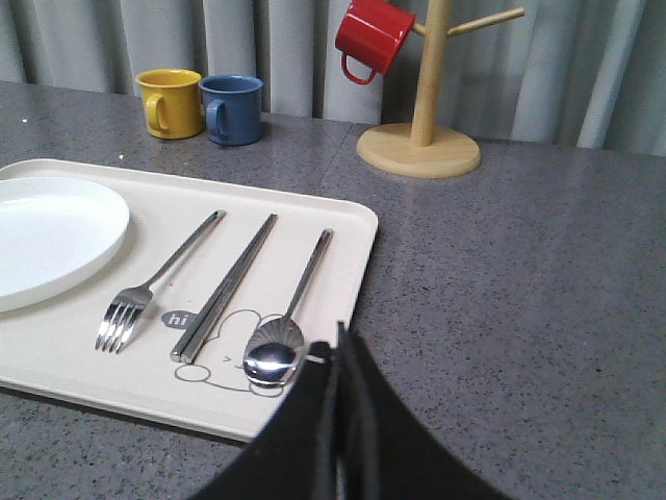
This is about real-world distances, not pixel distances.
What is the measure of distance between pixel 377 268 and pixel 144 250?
0.629ft

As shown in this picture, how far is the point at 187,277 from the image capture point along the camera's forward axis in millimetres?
394

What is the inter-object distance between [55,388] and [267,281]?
6.12 inches

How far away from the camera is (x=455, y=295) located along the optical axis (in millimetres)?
391

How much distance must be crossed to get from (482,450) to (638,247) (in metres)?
0.29

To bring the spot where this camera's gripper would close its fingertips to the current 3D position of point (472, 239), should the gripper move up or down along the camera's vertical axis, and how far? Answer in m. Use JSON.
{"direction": "up", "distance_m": 0.031}

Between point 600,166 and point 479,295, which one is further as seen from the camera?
point 600,166

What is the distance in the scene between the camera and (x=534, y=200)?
533mm

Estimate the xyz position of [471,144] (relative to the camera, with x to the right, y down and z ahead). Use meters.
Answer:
(0.173, -0.114, 0.626)

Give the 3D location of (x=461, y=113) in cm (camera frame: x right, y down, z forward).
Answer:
(17.8, -16.9, 69.7)

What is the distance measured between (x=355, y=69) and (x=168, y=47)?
0.958ft

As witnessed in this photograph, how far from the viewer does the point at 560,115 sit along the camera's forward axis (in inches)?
26.28

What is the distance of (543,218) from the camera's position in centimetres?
50.1

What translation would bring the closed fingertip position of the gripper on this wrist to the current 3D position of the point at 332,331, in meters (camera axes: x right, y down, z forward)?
(-0.001, 0.032, 0.234)

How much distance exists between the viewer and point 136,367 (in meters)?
0.32

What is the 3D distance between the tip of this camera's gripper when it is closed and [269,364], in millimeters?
207

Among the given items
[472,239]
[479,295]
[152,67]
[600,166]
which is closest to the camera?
[479,295]

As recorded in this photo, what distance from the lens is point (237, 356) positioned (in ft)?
1.07

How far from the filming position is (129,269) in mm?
400

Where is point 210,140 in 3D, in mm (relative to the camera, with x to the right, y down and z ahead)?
(-147, -120, 632)

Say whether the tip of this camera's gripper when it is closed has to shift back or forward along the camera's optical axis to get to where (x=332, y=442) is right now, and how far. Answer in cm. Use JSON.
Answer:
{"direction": "back", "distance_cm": 3.9}

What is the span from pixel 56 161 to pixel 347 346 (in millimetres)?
528

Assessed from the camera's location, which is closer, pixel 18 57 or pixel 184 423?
pixel 184 423

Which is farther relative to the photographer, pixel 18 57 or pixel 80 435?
pixel 18 57

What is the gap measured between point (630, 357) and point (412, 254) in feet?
0.56

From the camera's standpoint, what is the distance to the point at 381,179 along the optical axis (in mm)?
561

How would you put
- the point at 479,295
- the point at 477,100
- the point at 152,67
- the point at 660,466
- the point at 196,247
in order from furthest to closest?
the point at 152,67
the point at 477,100
the point at 196,247
the point at 479,295
the point at 660,466
